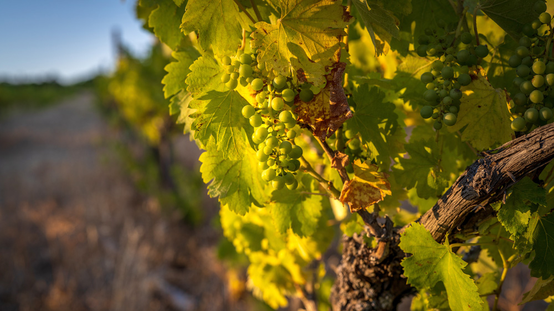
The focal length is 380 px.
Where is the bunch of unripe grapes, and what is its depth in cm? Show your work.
Pixel: (270, 118)
Opposite edges: (249, 54), (292, 188)
Apparent size = √((292 - 249)² + (188 - 54)²) = 141 px
Real size ≈ 13.2 cm
Depth = focal length × real size / apparent size = 380 × 13.2 / 141 = 35.6 cm
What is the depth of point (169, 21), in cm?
45.3
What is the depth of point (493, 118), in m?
0.383
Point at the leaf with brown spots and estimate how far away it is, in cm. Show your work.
Pixel: (327, 106)
Opposite edges: (314, 134), (345, 64)
Apparent size = √((345 - 314)² + (134 - 64)²) = 77 px
Real size ≈ 7.2 cm
Depth = focal length × real size / apparent size = 380 × 7.2 / 77 = 35.5 cm
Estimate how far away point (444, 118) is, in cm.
37.5
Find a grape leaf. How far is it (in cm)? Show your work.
Pixel: (483, 113)
Opposite edges: (478, 67), (487, 147)
Apparent size = √((487 - 478)² + (147 - 67)²) = 81 px
Real size ≈ 8.2 cm
Depth = focal length × real size / apparent size = 380 × 8.2 / 81 = 38.5 cm
